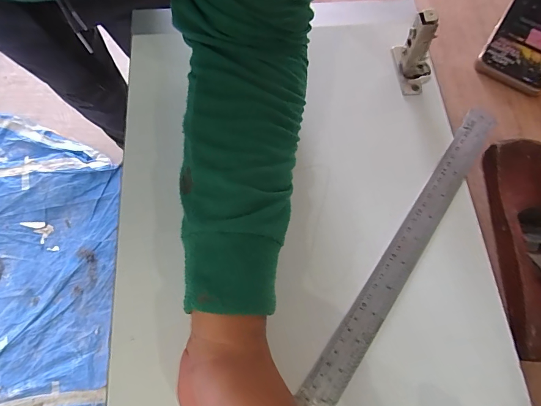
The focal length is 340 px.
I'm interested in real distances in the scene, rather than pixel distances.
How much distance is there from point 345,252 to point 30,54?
60.9cm

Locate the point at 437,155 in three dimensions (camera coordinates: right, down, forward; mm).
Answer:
(161, -46, 323)

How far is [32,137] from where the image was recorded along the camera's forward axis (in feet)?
3.781

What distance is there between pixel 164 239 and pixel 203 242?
87mm

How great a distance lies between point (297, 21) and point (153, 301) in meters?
0.250

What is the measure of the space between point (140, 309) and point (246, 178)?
140mm

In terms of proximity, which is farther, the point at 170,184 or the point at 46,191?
the point at 46,191

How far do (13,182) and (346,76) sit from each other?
3.824 feet

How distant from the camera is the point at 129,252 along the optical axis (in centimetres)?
29.6

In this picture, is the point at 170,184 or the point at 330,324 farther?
the point at 170,184

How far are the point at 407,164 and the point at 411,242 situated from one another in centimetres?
7.2

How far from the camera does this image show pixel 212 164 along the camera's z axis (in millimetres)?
248

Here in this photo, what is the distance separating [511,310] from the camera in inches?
11.64

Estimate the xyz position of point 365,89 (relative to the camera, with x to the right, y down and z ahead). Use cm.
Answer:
(10.1, -12.0, 35.4)

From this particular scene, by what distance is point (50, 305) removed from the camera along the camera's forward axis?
101.4 centimetres

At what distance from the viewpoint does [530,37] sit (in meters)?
0.398

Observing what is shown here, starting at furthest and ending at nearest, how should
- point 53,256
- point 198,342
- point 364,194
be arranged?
1. point 53,256
2. point 364,194
3. point 198,342

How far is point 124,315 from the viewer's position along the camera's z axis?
279 millimetres

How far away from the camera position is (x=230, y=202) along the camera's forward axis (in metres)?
0.238

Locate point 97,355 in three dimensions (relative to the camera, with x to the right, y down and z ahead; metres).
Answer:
(-0.478, 0.421, 0.974)

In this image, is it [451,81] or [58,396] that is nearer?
[451,81]

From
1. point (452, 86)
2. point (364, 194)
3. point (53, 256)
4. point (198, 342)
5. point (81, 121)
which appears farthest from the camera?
point (81, 121)

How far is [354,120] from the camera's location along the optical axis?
33.8cm
